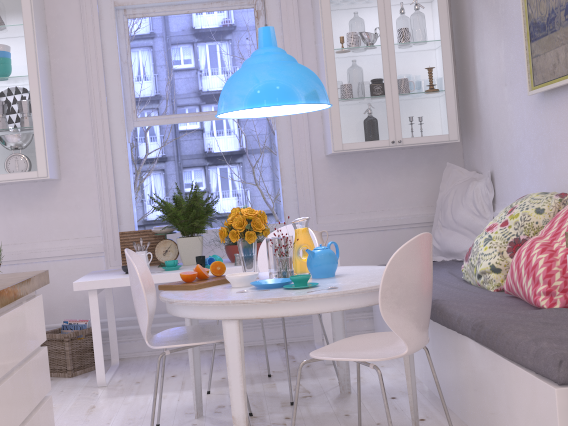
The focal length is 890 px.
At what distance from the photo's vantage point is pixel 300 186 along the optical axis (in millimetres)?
6043

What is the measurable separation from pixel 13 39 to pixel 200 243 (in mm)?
1742

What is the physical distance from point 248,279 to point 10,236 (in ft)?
8.82

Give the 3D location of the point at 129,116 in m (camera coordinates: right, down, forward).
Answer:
(-1.07, -0.67, 6.09)

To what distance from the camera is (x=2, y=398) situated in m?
2.19

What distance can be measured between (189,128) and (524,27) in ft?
17.2

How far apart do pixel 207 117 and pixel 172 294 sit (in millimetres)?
2551

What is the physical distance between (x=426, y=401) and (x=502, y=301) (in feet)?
2.17

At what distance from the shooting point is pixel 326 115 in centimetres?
578

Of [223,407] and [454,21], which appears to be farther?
[454,21]

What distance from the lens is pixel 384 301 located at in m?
2.94

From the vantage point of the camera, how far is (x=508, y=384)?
3062mm

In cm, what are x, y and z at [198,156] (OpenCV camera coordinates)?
(-90, -60, 932)

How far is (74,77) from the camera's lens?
19.4 feet

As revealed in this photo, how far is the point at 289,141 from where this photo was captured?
6.07 metres

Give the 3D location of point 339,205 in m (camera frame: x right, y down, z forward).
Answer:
(0.38, -0.05, 6.07)

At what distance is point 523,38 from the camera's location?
4.55 meters

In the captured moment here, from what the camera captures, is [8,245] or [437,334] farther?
[8,245]

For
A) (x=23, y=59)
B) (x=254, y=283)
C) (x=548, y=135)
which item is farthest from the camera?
(x=23, y=59)

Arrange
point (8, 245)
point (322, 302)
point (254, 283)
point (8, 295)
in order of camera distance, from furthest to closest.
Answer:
point (8, 245) > point (254, 283) > point (322, 302) > point (8, 295)

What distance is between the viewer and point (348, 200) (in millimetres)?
6070

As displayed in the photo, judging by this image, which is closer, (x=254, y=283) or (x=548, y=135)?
(x=254, y=283)

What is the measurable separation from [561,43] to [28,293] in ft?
8.89
